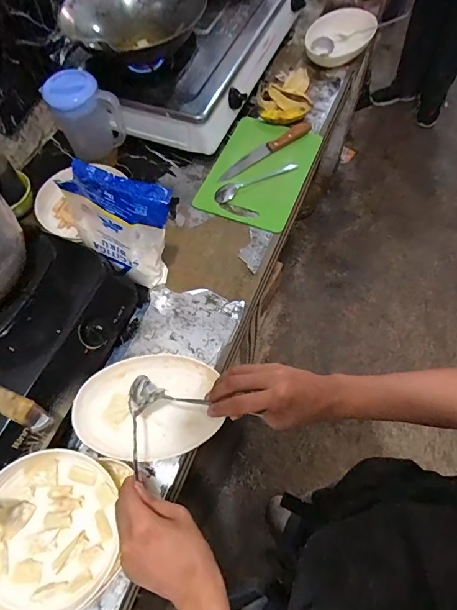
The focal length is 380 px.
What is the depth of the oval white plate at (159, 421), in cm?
59.7
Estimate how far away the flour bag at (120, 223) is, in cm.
62.3
